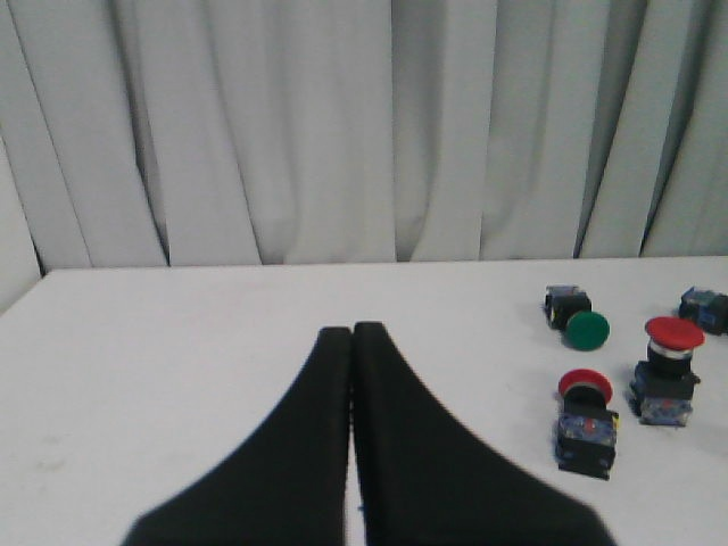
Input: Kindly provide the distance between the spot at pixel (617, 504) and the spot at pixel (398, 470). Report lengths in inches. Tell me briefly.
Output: Somewhere around 14.1 inches.
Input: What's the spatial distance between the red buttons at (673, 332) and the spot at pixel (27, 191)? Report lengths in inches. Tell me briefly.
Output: Best guess: 26.9 inches.
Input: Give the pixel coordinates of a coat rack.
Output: I can't see the coat rack here.
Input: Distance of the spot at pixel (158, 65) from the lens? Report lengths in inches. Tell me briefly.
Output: 23.2 inches from the camera.
